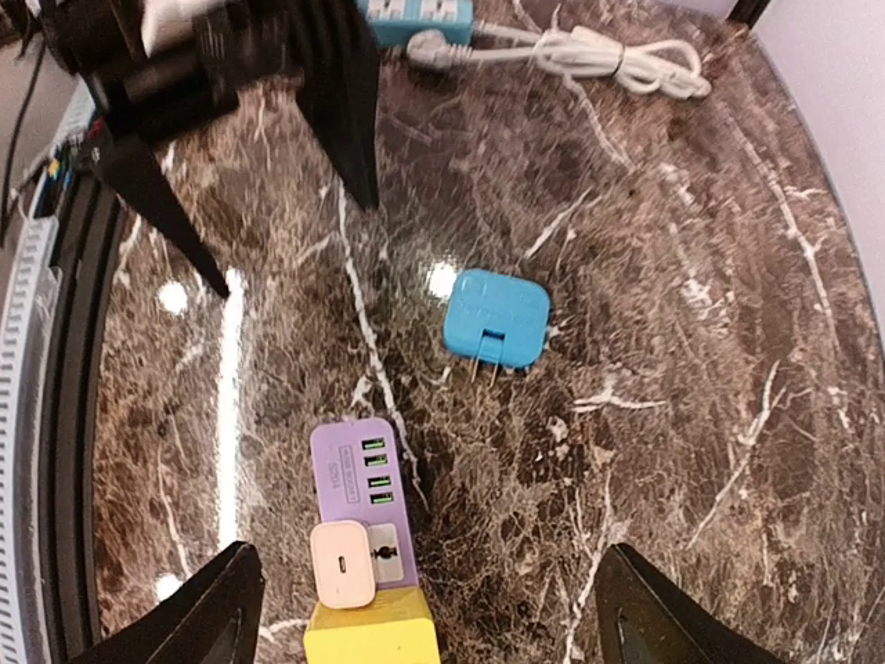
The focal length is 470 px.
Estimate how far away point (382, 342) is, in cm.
31.0
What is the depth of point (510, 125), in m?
0.367
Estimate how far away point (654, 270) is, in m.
0.334
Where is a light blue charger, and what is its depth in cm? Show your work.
Position in the image: (495, 318)
Endpoints: (448, 308), (544, 331)
Size in the image = sqrt((544 - 448)**2 + (331 - 308)**2) = 99 px
True size ~ 6.4 cm
Depth = focal length * true size / size in the image = 470 * 6.4 / 99 = 30.4 cm
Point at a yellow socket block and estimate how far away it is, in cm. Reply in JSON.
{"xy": [392, 630], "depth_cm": 18.0}
